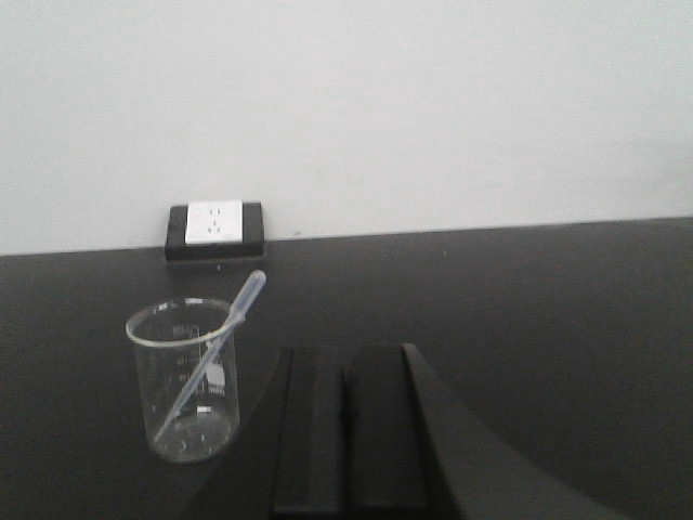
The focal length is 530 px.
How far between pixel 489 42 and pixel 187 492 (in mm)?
791

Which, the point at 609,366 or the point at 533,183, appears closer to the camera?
the point at 609,366

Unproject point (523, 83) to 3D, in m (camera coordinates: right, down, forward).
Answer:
(0.297, -0.271, 0.897)

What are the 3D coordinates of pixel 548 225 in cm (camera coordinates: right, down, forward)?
(36.3, -3.4, 96.0)

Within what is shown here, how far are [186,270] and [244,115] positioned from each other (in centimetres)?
26.6

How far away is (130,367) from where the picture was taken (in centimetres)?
52.4

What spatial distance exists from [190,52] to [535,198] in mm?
635

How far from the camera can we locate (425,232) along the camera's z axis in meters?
0.95

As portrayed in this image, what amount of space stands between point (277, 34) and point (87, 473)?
0.67 m

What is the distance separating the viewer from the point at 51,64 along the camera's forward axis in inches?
31.59

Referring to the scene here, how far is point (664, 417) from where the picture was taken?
42.2cm

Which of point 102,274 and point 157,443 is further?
point 102,274

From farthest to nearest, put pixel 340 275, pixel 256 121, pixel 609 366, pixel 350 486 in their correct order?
1. pixel 256 121
2. pixel 340 275
3. pixel 609 366
4. pixel 350 486

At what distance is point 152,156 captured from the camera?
2.828 ft

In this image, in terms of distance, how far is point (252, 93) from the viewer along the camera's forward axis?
852 millimetres

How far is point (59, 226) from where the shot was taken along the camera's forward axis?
2.882ft

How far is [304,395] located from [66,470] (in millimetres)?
373

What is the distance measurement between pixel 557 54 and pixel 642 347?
551 mm

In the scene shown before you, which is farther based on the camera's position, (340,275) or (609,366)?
(340,275)

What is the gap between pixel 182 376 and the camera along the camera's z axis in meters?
0.36

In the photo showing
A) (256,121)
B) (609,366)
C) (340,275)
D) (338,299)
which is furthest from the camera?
(256,121)

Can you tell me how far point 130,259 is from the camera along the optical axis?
2.768ft

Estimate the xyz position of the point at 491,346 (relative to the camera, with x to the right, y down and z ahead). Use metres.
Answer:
(0.146, 0.102, 0.539)
